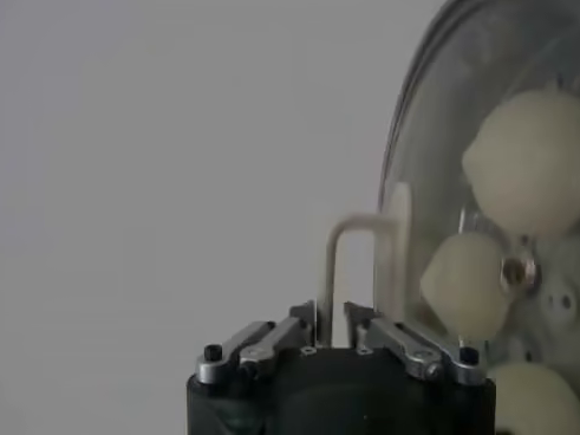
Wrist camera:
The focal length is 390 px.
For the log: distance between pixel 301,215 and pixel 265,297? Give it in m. 0.117
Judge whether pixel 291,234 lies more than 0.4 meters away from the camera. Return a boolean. true
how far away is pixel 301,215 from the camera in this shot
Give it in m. 0.517
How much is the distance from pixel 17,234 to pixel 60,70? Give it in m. 0.226
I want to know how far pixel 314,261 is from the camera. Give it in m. 0.519
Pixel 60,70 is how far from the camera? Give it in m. 0.529
